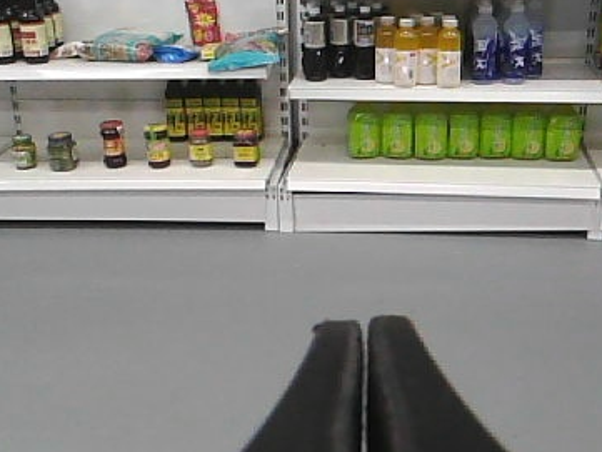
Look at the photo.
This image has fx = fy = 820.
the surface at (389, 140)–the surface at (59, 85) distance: 43 in
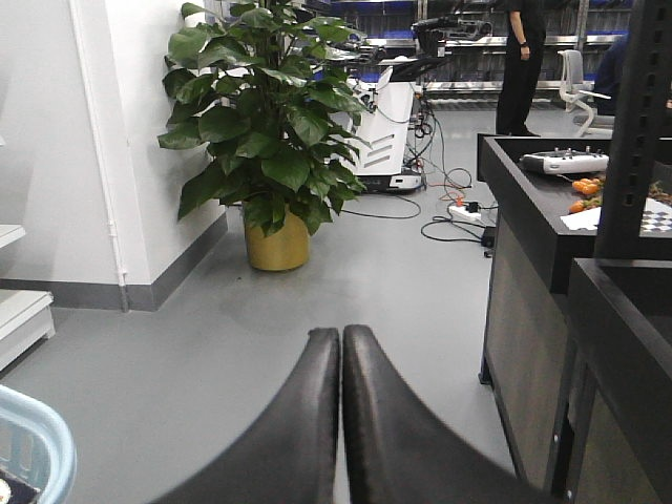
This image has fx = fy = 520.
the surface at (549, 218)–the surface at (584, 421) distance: 13 in
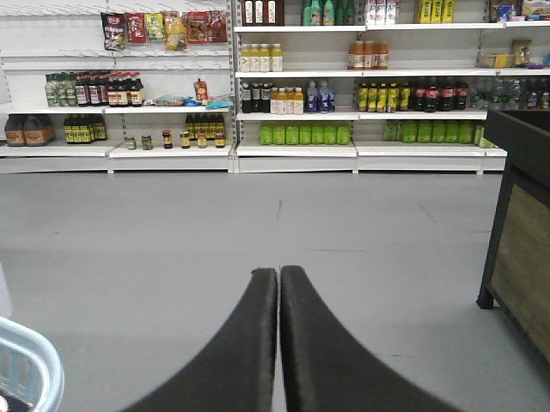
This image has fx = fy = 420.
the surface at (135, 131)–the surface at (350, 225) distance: 80 in
